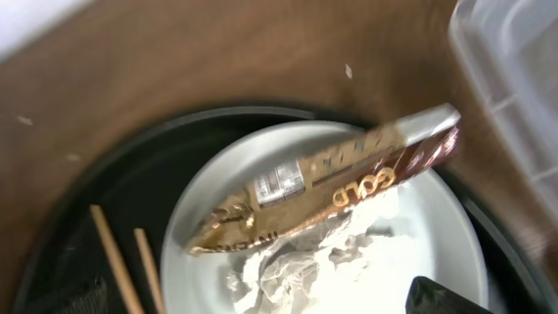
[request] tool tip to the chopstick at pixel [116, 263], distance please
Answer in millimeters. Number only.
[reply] 181
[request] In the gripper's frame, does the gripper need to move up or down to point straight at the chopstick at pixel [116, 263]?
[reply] down
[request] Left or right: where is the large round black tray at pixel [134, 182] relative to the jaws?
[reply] left
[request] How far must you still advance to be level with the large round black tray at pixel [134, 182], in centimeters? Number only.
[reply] 15
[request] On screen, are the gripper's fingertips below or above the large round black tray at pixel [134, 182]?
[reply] below
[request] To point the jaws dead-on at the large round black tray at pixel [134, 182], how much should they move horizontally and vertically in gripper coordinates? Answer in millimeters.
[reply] left: 93; down: 35
